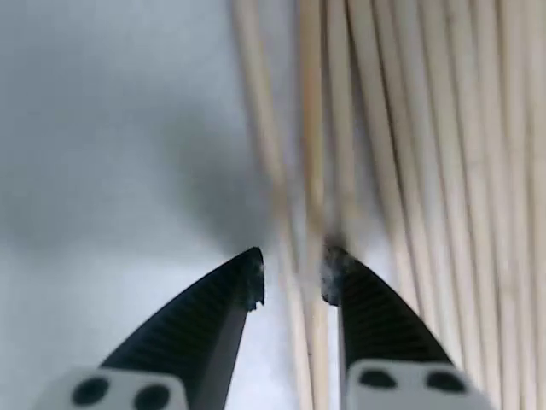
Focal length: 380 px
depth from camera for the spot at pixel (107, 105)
The spot at pixel (107, 105) sits about 4.4 in away.
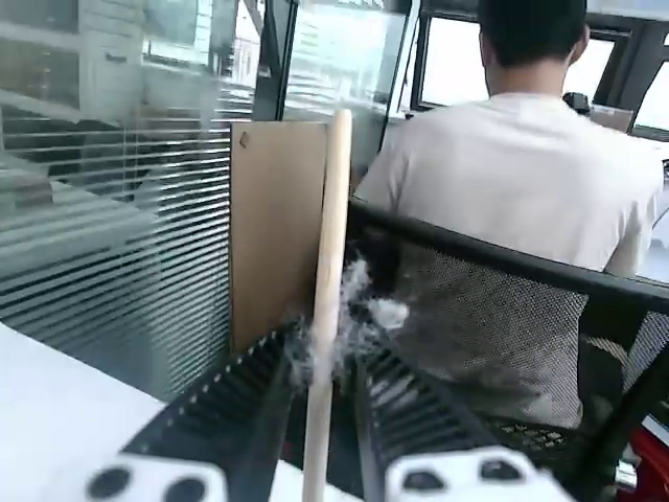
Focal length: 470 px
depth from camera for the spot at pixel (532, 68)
The spot at pixel (532, 68) sits about 28.8 in away.
